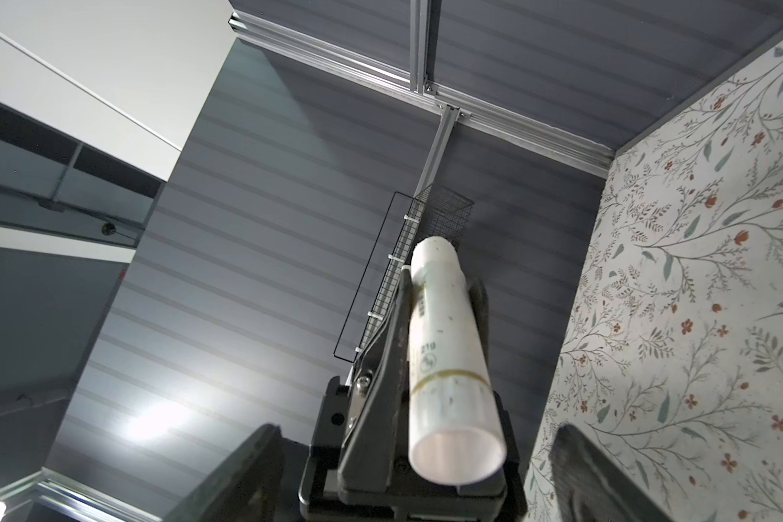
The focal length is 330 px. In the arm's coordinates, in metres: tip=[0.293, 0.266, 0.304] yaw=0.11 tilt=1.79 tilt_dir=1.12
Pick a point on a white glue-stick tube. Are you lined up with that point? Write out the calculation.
White glue-stick tube: at (456, 437)
Spot straight below the gripper: (455, 461)
Offset right in the picture ~ 0.010 m
Offset up in the picture ~ -0.012 m (as if seen from straight overhead; perspective puts the point's pixel above the landing spot)
Picture right, in the arm's axes = (cos(yaw), sin(yaw)) = (cos(0.11), sin(0.11)) = (0.994, 0.110)
Picture up, in the arm's axes = (-sin(yaw), cos(yaw)) = (-0.110, 0.994)
Move = offset right * picture right + offset up * picture up = 0.010 * (0.994, 0.110) + (-0.012) * (-0.110, 0.994) = (0.011, -0.011) m
Goal = tip + move = (0.293, 0.266) + (0.011, -0.011) = (0.304, 0.255) m
Length of the move = sqrt(0.011**2 + (-0.011)**2) = 0.016 m
Lined up (within 0.02 m)? 0.016 < 0.02, so yes
